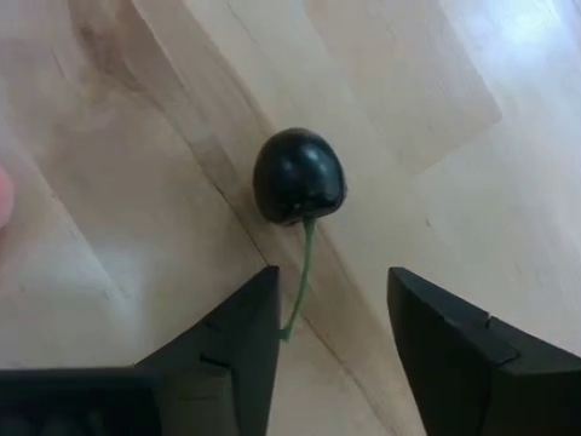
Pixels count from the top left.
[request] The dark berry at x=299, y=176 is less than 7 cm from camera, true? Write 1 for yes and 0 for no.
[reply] 0
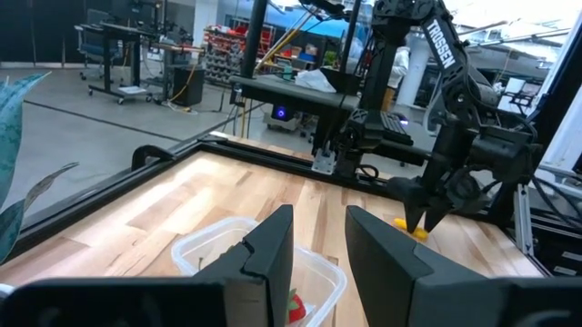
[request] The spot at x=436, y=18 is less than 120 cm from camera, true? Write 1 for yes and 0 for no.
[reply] 1
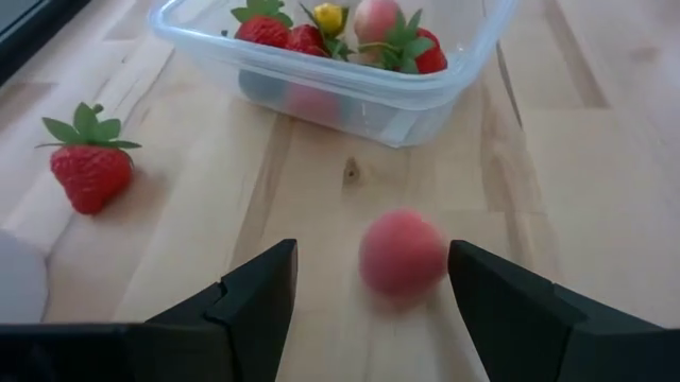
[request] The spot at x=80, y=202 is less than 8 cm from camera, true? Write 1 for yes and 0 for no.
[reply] 0
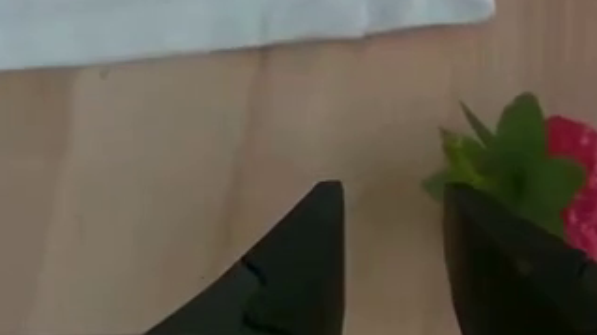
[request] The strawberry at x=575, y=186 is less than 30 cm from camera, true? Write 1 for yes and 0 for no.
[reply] 1
